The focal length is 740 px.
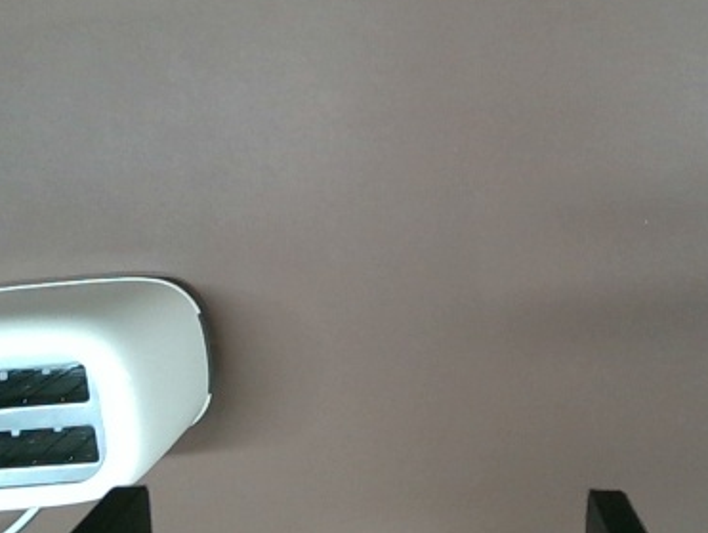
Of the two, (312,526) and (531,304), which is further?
(312,526)

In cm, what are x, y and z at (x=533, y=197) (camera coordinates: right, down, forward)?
(14.9, -5.7, 60.3)

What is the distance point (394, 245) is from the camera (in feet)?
2.035

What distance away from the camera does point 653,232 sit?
0.597 metres

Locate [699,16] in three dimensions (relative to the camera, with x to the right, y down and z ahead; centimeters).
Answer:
(27.8, -20.1, 56.9)

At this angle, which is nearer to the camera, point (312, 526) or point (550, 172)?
point (550, 172)

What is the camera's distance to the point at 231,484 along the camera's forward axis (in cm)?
66.6

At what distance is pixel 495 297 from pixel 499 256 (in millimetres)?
34

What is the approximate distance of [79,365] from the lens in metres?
0.524

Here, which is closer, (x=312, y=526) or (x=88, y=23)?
(x=88, y=23)

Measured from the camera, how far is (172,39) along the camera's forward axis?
2.011 feet

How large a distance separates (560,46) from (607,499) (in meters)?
0.510

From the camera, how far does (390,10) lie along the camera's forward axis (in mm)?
592

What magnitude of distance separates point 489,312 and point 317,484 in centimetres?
21.5

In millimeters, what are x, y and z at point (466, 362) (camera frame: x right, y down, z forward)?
(97, 81, 629)

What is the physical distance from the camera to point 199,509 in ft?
2.207

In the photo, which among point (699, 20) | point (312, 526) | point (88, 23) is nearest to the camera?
point (699, 20)

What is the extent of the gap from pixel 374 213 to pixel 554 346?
0.190 meters

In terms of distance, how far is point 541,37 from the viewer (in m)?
0.584

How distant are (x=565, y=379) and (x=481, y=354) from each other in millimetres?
75

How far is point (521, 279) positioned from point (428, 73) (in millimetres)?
187

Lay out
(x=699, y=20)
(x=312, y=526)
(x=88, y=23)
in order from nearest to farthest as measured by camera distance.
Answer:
(x=699, y=20), (x=88, y=23), (x=312, y=526)

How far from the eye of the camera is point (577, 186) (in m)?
0.598
